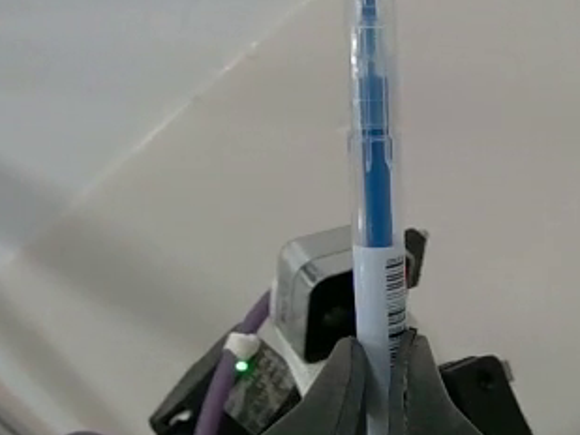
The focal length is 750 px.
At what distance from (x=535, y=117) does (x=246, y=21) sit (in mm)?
281

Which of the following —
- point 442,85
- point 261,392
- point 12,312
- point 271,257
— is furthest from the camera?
point 12,312

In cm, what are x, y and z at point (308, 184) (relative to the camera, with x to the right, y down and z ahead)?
(2.0, -3.1, 71.8)

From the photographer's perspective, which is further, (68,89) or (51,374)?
(51,374)

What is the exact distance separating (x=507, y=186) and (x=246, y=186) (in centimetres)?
25.2

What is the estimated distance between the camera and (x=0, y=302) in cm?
80.2

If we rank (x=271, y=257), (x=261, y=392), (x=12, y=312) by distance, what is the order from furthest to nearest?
(x=12, y=312)
(x=271, y=257)
(x=261, y=392)

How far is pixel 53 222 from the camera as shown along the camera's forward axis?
2.524 ft

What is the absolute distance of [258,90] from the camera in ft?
2.305

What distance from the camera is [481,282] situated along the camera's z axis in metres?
0.738

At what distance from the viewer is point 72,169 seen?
752 mm

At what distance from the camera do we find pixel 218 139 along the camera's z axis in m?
0.721

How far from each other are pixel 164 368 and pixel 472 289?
330mm

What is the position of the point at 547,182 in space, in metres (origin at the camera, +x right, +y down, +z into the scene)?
(0.251, -0.035, 0.700)

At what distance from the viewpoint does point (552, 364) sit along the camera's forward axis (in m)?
0.753

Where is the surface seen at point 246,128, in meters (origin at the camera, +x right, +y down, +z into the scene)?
(-0.038, -0.082, 0.713)

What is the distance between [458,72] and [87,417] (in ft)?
1.737

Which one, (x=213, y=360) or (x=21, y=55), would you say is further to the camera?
(x=21, y=55)

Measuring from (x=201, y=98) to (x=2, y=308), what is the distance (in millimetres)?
305

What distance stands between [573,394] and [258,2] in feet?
1.682

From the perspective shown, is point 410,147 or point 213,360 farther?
point 410,147

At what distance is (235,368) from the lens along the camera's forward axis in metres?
0.308

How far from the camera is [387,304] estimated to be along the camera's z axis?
5.42 inches
